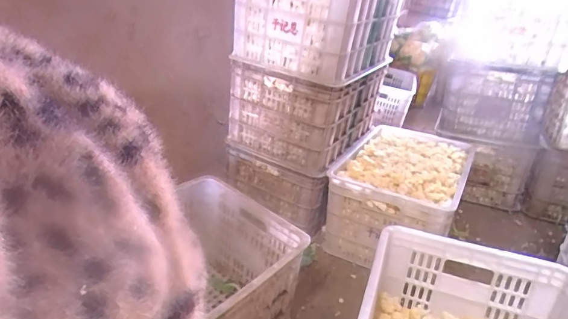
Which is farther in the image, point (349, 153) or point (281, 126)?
point (349, 153)

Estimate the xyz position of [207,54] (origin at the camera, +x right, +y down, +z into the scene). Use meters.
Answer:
(-0.252, -0.348, 1.252)

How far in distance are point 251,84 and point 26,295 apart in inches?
42.30

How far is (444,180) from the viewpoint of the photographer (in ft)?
3.724

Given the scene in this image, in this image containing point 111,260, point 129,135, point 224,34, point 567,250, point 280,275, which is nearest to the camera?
point 111,260

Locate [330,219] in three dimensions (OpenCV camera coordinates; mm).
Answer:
(147, 191, 1192)

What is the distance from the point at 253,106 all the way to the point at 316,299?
59.7cm

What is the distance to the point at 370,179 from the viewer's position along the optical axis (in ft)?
3.705

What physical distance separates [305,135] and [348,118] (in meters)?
0.167

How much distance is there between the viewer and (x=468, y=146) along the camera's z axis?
1.323m

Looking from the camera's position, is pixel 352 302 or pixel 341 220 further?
pixel 341 220

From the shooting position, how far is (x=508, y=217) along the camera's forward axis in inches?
56.50

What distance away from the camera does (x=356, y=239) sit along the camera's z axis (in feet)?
3.782

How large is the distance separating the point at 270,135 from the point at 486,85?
808 mm

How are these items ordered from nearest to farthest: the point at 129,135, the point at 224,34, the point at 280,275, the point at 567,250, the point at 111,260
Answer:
1. the point at 111,260
2. the point at 129,135
3. the point at 280,275
4. the point at 567,250
5. the point at 224,34

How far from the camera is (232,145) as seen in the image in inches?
50.17

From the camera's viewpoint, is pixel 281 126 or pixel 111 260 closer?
pixel 111 260

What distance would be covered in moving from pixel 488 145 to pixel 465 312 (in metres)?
0.749

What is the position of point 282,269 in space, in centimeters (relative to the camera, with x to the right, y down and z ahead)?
(-0.3, 22.5, 77.1)

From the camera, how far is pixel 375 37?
44.63 inches

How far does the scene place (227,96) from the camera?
1.232 m

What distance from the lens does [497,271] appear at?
753 millimetres
